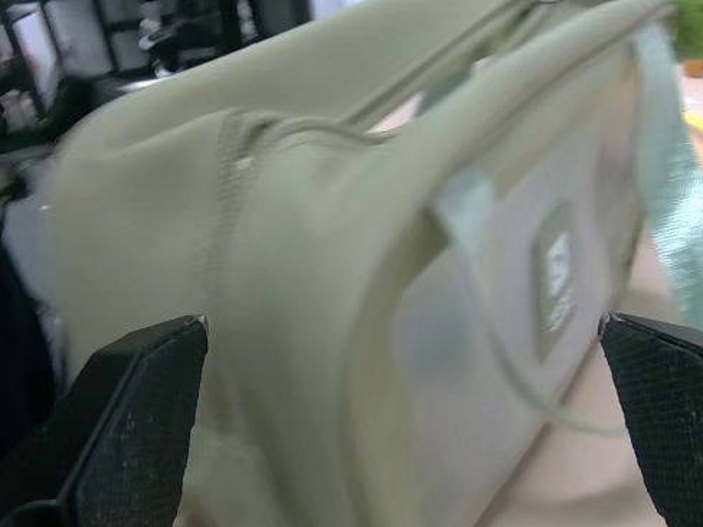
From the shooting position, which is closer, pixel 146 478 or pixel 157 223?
pixel 146 478

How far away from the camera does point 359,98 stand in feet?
0.49

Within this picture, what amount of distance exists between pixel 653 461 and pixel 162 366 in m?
0.07

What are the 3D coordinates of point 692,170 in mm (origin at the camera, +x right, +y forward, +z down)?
(115, 193, -31)

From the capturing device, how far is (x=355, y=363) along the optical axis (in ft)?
0.34

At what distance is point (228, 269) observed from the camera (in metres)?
0.11

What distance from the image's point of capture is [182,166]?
4.70 inches

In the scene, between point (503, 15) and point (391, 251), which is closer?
point (391, 251)

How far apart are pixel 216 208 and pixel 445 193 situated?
4.5cm

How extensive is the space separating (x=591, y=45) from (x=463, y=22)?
4.1 centimetres

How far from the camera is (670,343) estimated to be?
8.1cm

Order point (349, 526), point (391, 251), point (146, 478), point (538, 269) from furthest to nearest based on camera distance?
1. point (538, 269)
2. point (349, 526)
3. point (391, 251)
4. point (146, 478)

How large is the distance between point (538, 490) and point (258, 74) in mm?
169

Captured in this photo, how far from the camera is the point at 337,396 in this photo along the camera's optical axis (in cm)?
10.4

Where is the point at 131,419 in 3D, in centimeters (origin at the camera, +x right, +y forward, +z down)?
(-2.7, 6.8, 1.9)

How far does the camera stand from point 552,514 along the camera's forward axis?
194 mm

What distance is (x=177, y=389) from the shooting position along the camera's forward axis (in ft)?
0.28
